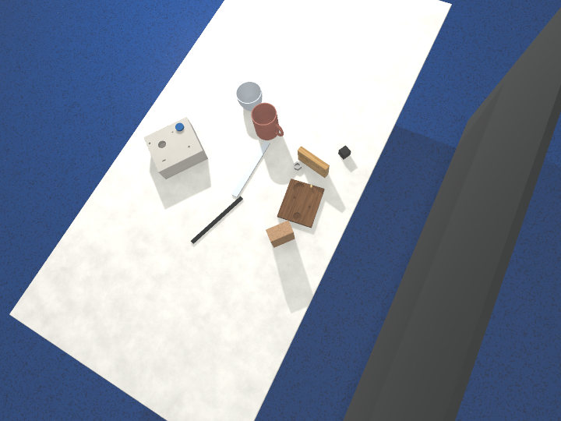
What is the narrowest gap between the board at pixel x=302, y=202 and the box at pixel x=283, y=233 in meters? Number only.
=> 0.02
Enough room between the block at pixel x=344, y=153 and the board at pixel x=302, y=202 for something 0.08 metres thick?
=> Yes.
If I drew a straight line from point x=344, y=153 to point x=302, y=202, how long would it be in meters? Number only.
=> 0.22
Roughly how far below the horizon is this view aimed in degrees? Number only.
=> 72
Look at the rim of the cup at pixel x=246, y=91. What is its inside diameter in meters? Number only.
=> 0.09
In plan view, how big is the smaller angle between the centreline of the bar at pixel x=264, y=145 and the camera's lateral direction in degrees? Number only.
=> 61
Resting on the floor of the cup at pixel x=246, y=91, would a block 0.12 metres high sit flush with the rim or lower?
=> No.
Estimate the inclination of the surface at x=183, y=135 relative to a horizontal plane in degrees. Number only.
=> 1
